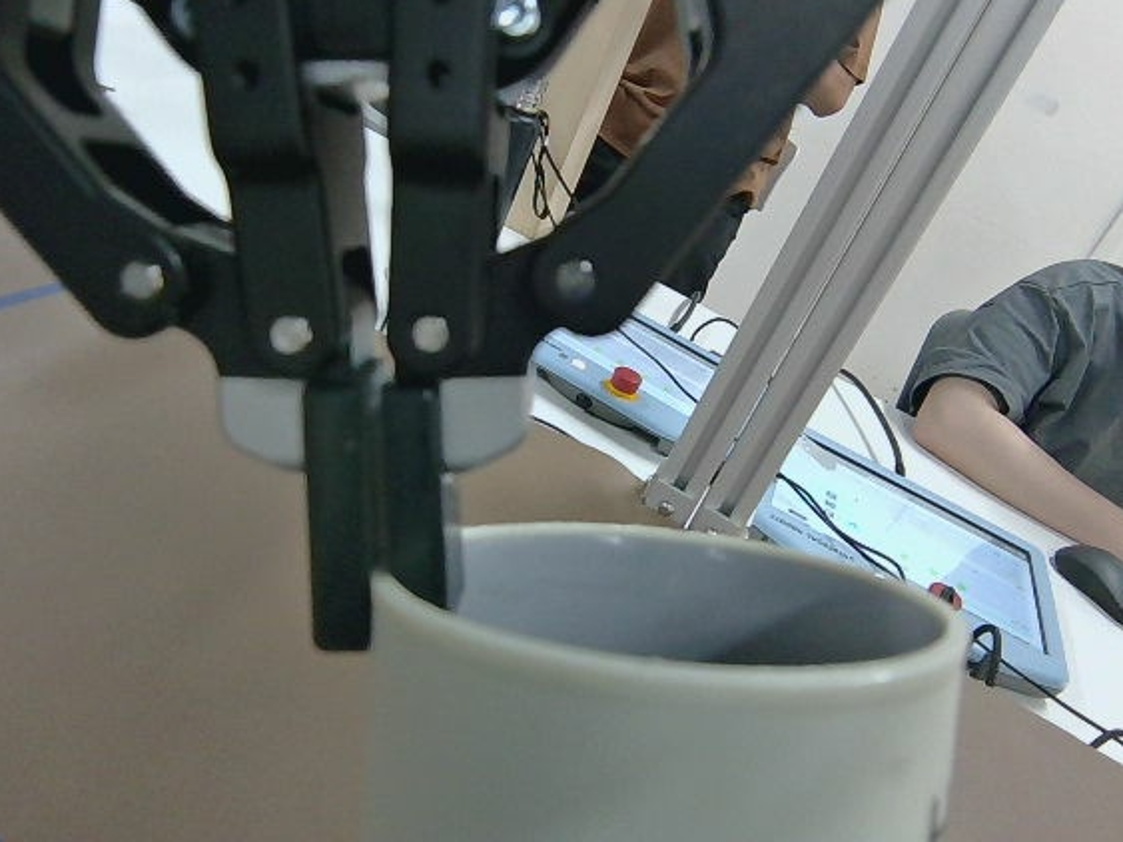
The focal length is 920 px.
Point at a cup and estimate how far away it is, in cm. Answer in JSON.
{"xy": [627, 683], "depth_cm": 9.1}
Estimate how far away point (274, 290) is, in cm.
12.1
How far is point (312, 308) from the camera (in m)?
0.121
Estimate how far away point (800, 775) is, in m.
0.093
